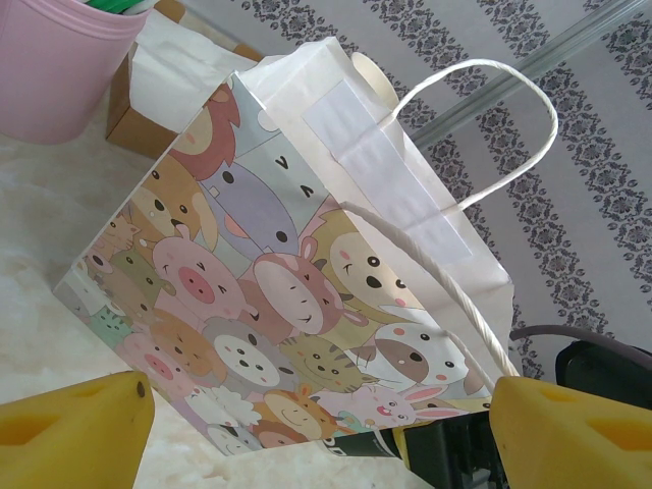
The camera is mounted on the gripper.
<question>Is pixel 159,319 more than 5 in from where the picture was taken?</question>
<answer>Yes.</answer>
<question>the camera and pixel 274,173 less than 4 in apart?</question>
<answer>No.</answer>
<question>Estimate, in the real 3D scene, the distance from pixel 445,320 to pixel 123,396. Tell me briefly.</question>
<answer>Roughly 10.1 in in a straight line.</answer>
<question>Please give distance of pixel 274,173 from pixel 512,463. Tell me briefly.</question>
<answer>Approximately 5.2 in.</answer>
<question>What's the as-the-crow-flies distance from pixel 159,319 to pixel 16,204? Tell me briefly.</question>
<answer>roughly 6.8 in</answer>
